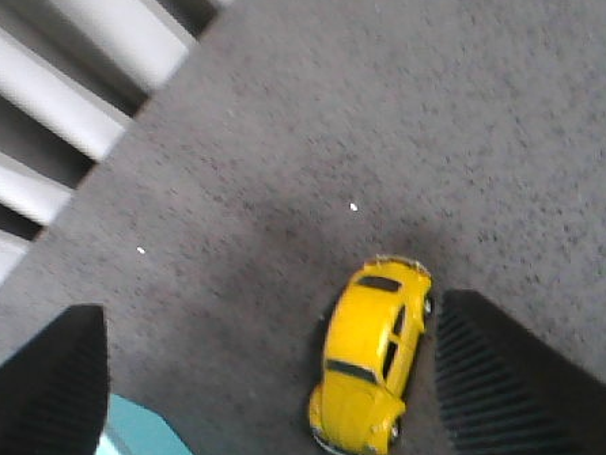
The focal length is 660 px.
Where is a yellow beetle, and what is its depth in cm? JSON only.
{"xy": [386, 300], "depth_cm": 37.3}
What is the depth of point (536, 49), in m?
0.45
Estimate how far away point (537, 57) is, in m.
0.44
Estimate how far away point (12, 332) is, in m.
0.56
